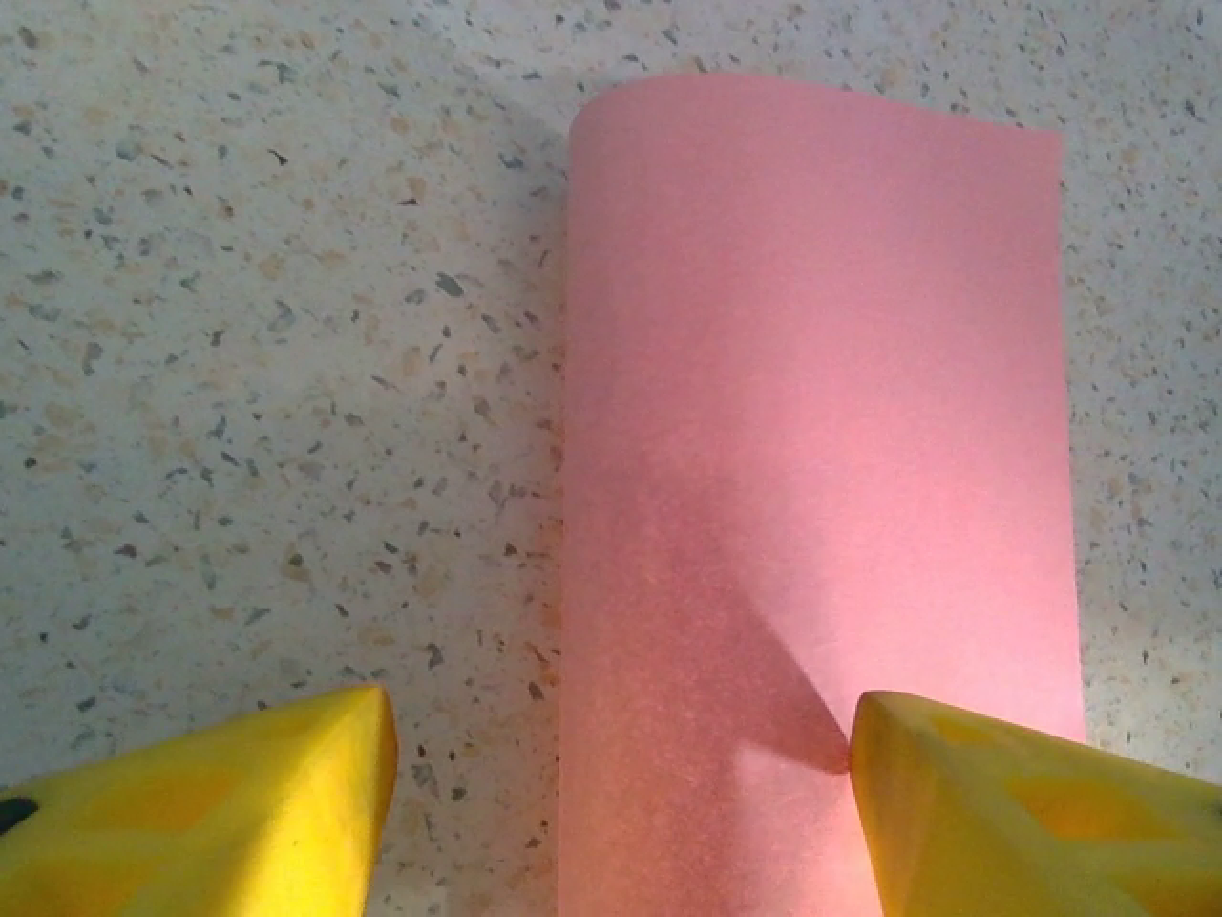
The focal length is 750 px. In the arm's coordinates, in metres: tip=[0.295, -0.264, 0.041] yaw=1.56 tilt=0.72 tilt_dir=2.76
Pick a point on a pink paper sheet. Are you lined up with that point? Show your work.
Pink paper sheet: pixel (816, 438)
Where the gripper would land if it went straight down: (582, 708)
Error right in the image: about 0.035 m
Error up in the image: about 0.041 m
Image right, in the arm's axes = (cos(yaw), sin(yaw)) = (cos(1.56), sin(1.56)) = (0.011, 1.000)
Image up, in the arm's axes = (-sin(yaw), cos(yaw)) = (-1.000, 0.011)
Move = error right * image right + error up * image up = 0.035 * (0.011, 1.000) + 0.041 * (-1.000, 0.011) = (-0.041, 0.035) m
Target = tip + move = (0.295, -0.264) + (-0.041, 0.035) = (0.254, -0.229) m
Length of the move = sqrt((-0.041)^2 + 0.035^2) = 0.054 m
Lined up (within 0.02 m)? 0.054 >= 0.02, so no
